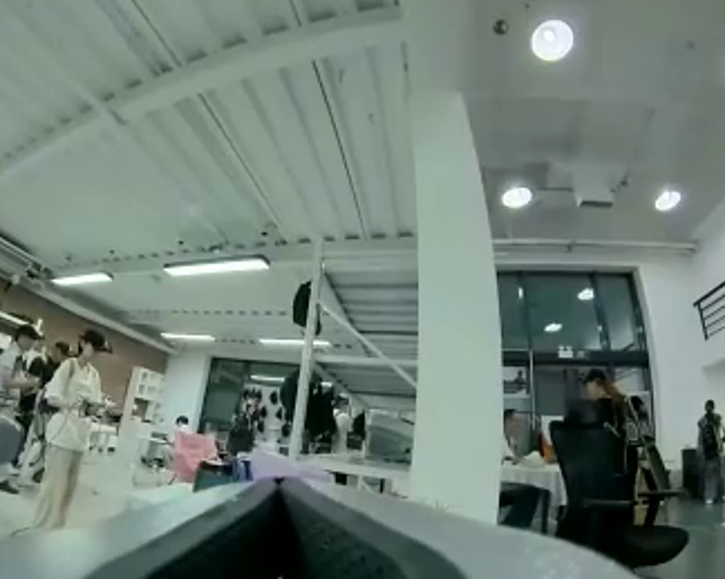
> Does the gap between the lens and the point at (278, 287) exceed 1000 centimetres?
no
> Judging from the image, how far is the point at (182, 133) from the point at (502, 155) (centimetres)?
approx 541.3 centimetres
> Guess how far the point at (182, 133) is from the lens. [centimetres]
I'd estimate 202.2 centimetres.
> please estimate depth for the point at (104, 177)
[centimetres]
The depth is 232.8 centimetres.
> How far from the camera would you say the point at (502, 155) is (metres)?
It's about 5.792 metres away.
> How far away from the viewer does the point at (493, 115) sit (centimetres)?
Looks like 510.8 centimetres.
